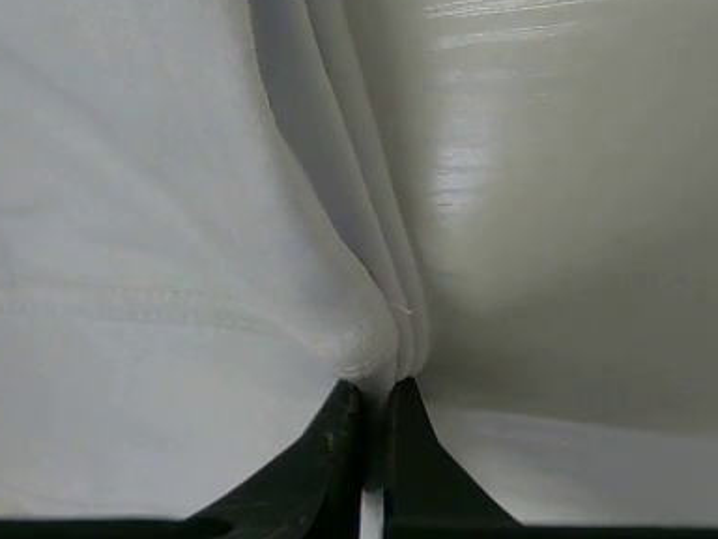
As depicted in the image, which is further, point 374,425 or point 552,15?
point 374,425

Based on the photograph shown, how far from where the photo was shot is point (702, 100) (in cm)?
8.9

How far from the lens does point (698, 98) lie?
3.50 inches

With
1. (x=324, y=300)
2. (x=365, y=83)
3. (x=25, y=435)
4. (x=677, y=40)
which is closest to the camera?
(x=677, y=40)

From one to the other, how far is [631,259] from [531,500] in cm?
6.2

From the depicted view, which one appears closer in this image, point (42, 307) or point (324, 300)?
point (324, 300)

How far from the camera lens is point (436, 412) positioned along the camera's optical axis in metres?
0.139

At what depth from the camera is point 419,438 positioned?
107mm

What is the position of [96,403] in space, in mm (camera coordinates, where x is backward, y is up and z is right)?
(-191, -34, -67)

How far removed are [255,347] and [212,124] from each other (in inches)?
1.93

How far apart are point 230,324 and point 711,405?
9.2cm

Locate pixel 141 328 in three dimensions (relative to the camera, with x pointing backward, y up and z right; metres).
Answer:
(-0.166, -0.013, -0.048)

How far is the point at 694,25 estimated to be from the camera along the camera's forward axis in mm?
85

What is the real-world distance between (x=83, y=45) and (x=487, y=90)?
0.072 metres

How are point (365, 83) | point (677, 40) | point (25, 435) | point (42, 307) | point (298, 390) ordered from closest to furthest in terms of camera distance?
point (677, 40) < point (365, 83) < point (298, 390) < point (42, 307) < point (25, 435)

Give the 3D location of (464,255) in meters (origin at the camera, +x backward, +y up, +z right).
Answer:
(-0.116, 0.002, 0.017)

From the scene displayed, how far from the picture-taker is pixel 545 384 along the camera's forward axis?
0.407 feet

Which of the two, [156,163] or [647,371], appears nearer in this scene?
[647,371]

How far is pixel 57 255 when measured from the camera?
165 mm

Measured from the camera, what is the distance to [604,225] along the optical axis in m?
0.103

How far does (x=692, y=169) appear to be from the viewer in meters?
0.094
